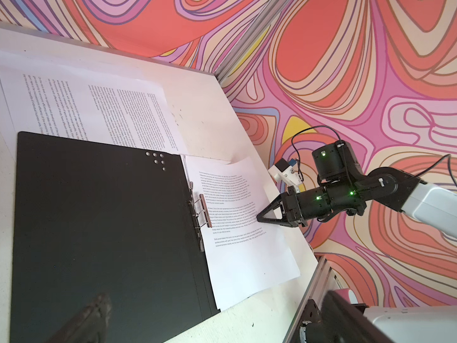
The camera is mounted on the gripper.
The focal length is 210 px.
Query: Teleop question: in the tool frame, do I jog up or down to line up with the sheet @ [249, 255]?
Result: Shift down.
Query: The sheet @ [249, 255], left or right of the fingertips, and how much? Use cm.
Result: Best guess: 8.5 cm right.
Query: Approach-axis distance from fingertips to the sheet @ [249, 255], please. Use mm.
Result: Roughly 310 mm ahead of the tips.
